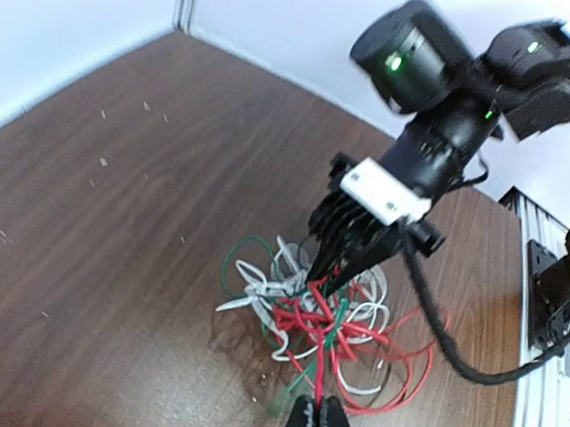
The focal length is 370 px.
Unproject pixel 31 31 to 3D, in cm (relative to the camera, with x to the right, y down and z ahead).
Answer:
(-33.1, -23.4, 36.3)

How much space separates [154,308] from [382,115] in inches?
19.09

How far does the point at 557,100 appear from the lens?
19.0 cm

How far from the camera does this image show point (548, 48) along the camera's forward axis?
18.8cm

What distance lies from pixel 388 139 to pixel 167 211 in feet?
1.182

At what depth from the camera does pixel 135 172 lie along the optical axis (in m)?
0.385

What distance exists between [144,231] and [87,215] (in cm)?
6.3

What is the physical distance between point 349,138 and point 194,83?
9.61 inches

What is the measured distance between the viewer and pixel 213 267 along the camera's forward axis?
0.342 meters

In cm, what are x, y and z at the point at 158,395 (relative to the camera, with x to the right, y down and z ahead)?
(-10.2, 14.2, 25.6)

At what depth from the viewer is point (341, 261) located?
0.933 ft

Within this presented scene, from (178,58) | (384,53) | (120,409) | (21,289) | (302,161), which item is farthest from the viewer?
(178,58)

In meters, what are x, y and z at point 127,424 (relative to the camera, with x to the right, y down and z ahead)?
(-0.123, 0.159, 0.234)

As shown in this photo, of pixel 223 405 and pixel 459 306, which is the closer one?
pixel 223 405

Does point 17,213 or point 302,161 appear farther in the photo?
point 302,161

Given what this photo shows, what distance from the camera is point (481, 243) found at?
472 millimetres

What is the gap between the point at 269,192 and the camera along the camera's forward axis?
1.381 feet

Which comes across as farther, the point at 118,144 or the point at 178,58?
the point at 178,58

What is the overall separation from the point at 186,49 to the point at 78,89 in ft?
0.667

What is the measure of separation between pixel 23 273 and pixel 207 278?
17.6 cm

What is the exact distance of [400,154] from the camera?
259mm

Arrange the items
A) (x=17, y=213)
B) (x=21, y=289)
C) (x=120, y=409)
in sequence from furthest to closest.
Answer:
1. (x=17, y=213)
2. (x=21, y=289)
3. (x=120, y=409)

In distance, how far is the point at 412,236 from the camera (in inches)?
9.54
